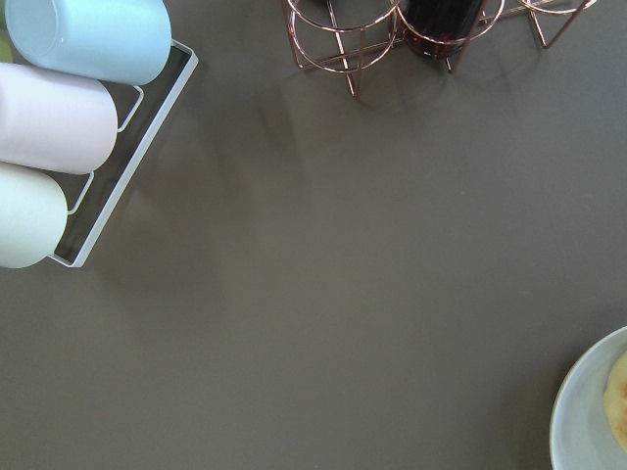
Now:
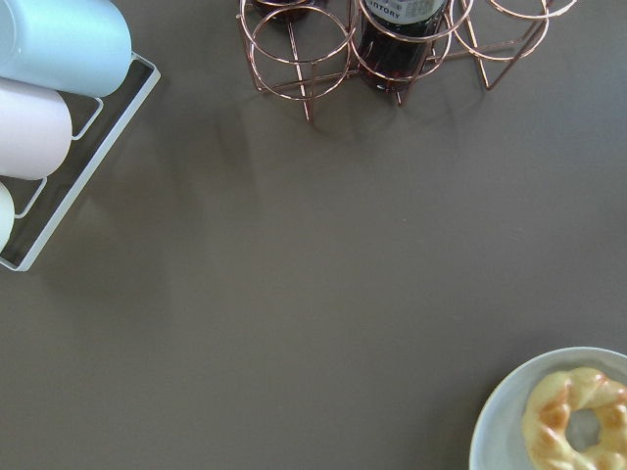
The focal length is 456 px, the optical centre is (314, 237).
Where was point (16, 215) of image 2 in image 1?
[68, 212]
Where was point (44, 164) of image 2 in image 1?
[92, 157]
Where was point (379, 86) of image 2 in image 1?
[427, 53]
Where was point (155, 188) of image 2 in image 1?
[201, 176]
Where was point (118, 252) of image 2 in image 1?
[168, 243]
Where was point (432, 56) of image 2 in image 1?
[483, 17]
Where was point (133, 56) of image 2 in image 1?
[171, 41]
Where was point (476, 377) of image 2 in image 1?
[549, 355]
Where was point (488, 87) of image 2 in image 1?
[545, 45]
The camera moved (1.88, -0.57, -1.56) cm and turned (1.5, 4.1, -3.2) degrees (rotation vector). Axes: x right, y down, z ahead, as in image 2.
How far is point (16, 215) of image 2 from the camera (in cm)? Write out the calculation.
Same point in image 1: (68, 212)
Lens distortion: small
Without the rotation = (68, 212) rotated by (-1.5, -4.1, 3.2) degrees = (26, 208)
Shift in x = 26 - 16 = 10 px
Pixels from centre = 26 - 314 = -288 px
Depth = (focal length × move right - pixels from centre × move ahead) / shift = (456 × 1.88 - (-288) × (-1.56)) / 10 = (857.28 - 449.28) / 10 = 408 / 10 = 40.8 cm
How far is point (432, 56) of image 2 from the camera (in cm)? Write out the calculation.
Same point in image 1: (483, 17)
Lens distortion: small
Without the rotation = (483, 17) rotated by (-1.5, -4.1, 3.2) degrees = (456, 45)
Shift in x = 456 - 432 = 24 px
Pixels from centre = 456 - 314 = 142 px
Depth = (focal length × move right - pixels from centre × move ahead) / shift = (456 × 1.88 - 142 × (-1.56)) / 24 = (857.28 - (-221.52)) / 24 = 1078.8 / 24 = 44.9 cm
